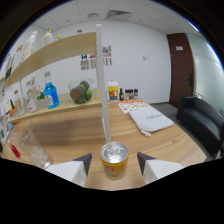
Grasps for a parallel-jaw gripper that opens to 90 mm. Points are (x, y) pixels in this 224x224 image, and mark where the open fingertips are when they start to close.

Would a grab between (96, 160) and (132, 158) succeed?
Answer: Yes

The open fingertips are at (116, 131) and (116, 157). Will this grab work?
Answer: No

